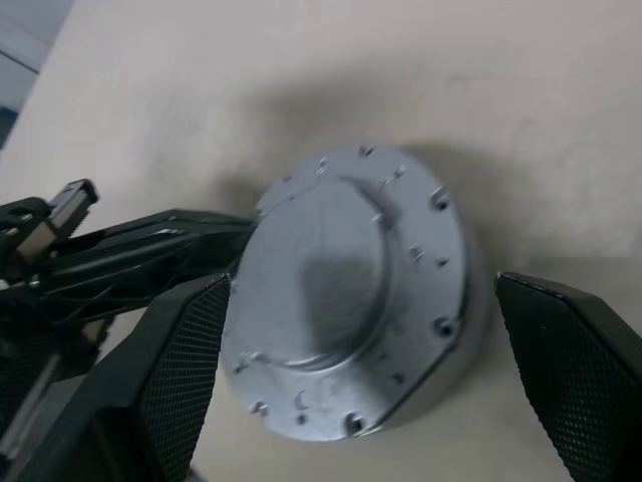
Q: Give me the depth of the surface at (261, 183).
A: It's about 199 mm away.
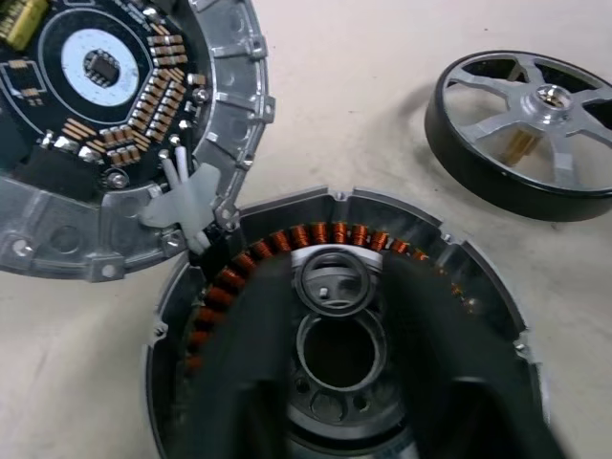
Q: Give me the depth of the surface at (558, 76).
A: It's about 169 mm away.
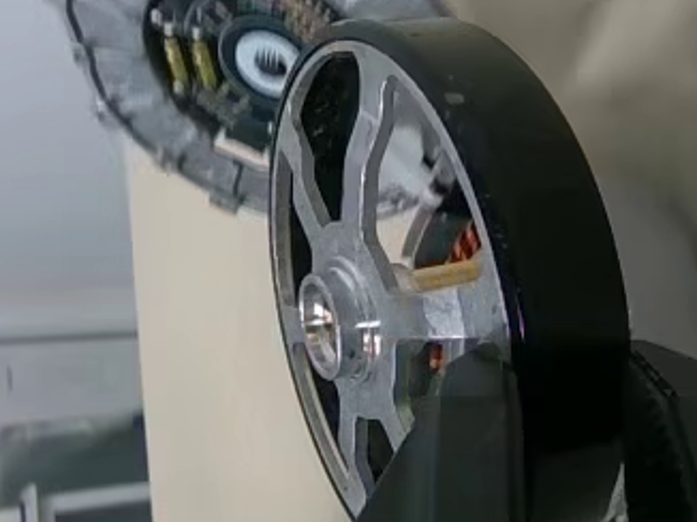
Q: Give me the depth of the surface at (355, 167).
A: It's about 133 mm away.
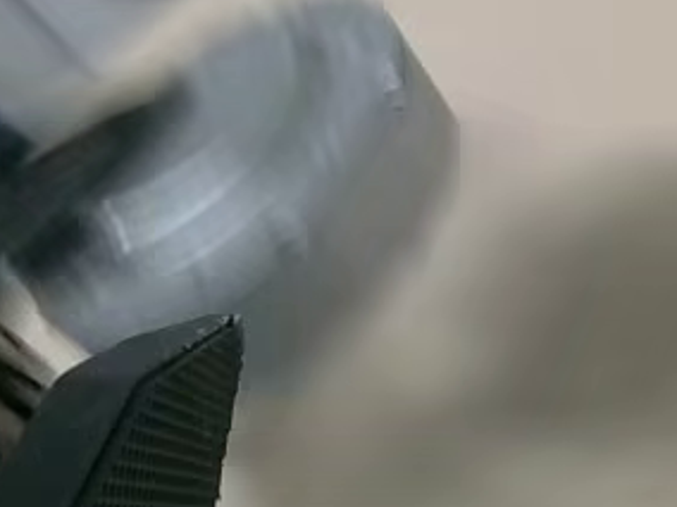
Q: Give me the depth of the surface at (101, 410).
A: It's about 76 mm away.
